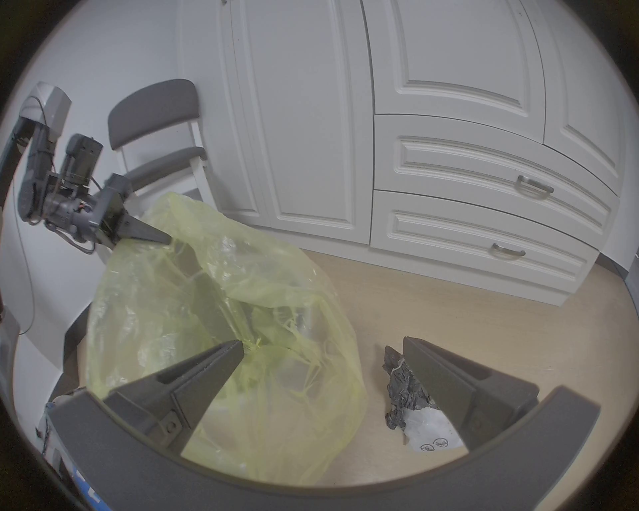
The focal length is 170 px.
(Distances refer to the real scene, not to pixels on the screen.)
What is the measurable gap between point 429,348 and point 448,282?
0.544 meters

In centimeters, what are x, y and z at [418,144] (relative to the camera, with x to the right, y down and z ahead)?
(21.4, -24.0, 30.3)

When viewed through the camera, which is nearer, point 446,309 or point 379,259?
point 446,309

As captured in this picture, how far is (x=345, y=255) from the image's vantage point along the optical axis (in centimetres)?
61.7

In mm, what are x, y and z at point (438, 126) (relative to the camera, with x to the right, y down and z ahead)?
(245, -265, 260)

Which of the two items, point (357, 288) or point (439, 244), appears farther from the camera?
point (357, 288)

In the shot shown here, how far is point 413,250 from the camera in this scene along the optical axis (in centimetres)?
46.6

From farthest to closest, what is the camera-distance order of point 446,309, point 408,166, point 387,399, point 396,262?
1. point 396,262
2. point 446,309
3. point 408,166
4. point 387,399

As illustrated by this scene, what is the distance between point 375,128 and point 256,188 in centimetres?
45.6

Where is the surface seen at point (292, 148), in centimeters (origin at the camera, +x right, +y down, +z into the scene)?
(-7.7, -30.8, 44.6)

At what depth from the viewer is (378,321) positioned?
0.410 metres

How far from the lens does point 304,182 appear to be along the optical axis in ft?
1.649

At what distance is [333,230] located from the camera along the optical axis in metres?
0.559

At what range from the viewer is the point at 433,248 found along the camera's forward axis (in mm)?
428

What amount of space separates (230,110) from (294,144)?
11.34 inches

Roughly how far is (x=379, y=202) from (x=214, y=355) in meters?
0.460

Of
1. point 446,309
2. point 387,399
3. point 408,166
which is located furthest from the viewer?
point 446,309

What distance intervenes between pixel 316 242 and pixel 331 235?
0.277 ft

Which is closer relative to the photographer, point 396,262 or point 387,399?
point 387,399

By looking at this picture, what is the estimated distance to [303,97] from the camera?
0.341 metres

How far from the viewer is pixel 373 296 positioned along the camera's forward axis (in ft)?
1.561

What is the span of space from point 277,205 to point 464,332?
2.290 feet

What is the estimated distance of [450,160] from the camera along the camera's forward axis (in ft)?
0.939
